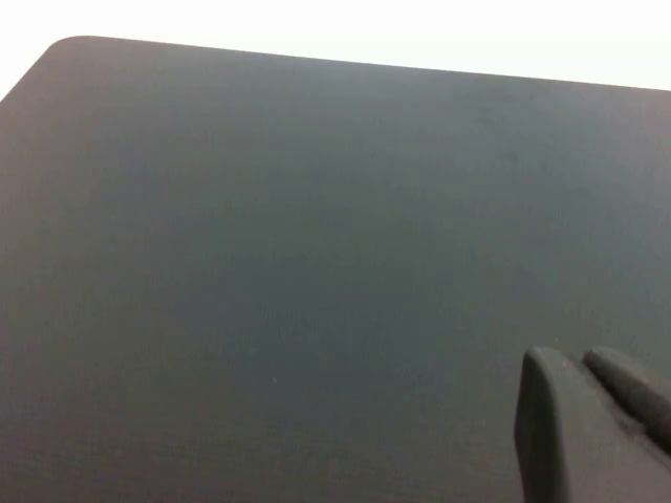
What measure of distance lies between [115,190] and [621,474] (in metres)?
0.369

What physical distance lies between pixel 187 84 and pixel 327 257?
0.251 metres

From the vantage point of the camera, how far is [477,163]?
1.375 feet

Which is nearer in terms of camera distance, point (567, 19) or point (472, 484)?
point (472, 484)

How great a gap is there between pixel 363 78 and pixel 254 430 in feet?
1.172

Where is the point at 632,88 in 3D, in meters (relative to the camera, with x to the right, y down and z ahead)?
(0.236, -0.136, 0.516)

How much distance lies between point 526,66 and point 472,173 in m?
0.197

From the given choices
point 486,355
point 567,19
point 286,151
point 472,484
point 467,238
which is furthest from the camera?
point 567,19

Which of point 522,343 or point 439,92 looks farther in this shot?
point 439,92

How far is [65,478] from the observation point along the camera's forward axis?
0.822 feet

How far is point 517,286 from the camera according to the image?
320 millimetres

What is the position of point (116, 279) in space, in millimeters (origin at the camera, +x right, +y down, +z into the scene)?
(-116, 11, 335)

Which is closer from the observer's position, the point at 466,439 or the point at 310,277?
the point at 466,439

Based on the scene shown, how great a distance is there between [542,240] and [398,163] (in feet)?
0.370

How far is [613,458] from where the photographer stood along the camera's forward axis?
0.268 feet

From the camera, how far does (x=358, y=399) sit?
0.268 meters

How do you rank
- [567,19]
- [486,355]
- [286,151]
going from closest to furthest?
[486,355]
[286,151]
[567,19]

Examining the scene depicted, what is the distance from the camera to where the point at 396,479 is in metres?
0.240

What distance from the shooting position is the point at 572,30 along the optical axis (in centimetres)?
52.3

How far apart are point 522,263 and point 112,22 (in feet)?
1.546

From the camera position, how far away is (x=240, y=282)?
33.0 centimetres

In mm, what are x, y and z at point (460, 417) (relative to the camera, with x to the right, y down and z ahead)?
(50, 65, 260)

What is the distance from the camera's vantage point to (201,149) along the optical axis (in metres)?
0.437
